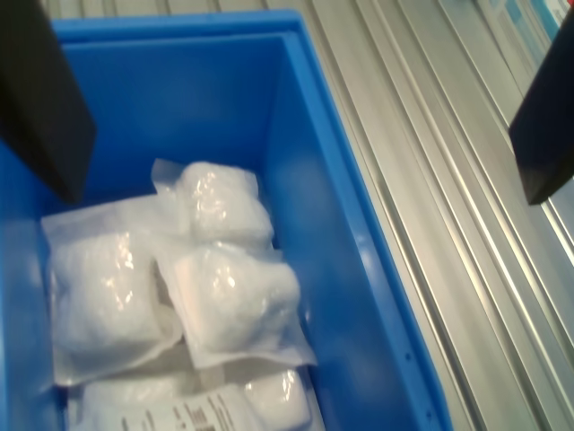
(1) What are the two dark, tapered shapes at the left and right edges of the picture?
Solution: The gripper's fingers
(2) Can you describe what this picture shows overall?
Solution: An open plastic bin holds several white items sealed in clear or translucent packets, and it sits on a ridged metallic surface. Two dark gripper fingers reach in from the left and right edges of the view.
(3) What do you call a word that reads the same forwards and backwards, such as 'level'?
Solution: A palindrome
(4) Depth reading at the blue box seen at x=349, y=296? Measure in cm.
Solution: Approx. 23.7 cm
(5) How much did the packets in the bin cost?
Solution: The photo doesn't show what the packets cost, so I can't tell.
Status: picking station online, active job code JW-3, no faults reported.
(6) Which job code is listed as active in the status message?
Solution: The active job code is JW-3.
